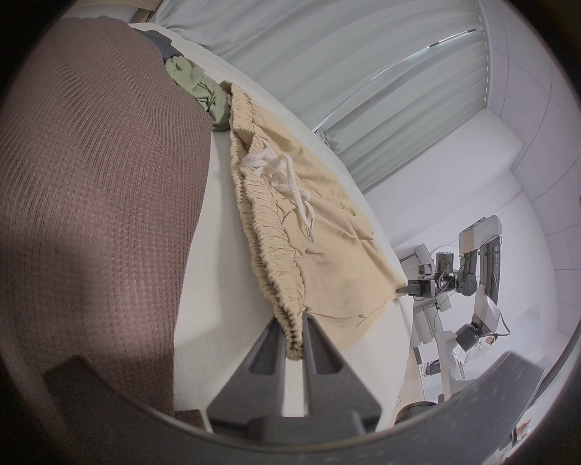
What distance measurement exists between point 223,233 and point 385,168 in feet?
7.421

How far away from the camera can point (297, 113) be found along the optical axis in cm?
104.6

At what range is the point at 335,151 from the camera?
146.8 centimetres

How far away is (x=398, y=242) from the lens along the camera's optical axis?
2.025 meters

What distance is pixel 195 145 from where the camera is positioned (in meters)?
0.096

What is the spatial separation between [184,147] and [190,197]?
0.038 meters

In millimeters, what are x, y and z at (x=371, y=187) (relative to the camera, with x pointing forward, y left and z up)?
(2067, -1171, 651)

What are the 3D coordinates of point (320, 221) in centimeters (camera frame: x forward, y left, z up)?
(20.6, -4.1, 1.5)

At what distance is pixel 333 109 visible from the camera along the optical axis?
1.056 m

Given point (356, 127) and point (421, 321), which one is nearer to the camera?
point (356, 127)

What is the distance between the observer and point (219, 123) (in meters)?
0.153

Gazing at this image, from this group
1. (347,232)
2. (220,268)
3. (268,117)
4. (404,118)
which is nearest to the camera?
(220,268)

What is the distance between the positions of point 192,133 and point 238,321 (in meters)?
0.137

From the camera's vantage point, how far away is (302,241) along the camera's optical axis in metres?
0.148

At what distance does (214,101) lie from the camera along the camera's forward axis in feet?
0.467

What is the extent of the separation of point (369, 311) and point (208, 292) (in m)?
0.222

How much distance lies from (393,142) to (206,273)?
2.083 metres

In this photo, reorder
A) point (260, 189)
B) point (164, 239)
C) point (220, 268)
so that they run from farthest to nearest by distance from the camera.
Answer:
point (260, 189) > point (220, 268) > point (164, 239)

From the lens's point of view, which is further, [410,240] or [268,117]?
[410,240]

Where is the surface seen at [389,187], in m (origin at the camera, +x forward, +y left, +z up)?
(1.925, -1.392, 0.626)

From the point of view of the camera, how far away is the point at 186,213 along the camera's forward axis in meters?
0.077

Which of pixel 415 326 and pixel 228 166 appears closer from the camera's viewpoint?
pixel 228 166

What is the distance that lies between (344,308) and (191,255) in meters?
0.159
